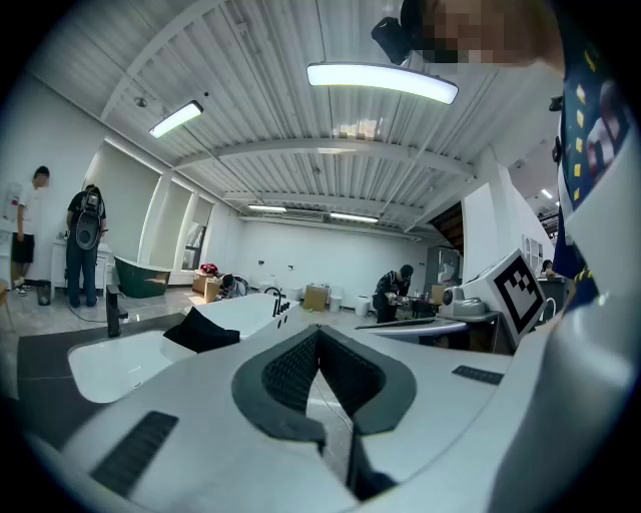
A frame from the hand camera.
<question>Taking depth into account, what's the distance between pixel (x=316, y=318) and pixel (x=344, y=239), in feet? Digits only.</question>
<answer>8.8</answer>
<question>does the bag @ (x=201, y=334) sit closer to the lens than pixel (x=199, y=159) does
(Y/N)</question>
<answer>Y</answer>
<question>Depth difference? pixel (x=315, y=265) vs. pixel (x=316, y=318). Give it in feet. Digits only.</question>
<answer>5.0</answer>
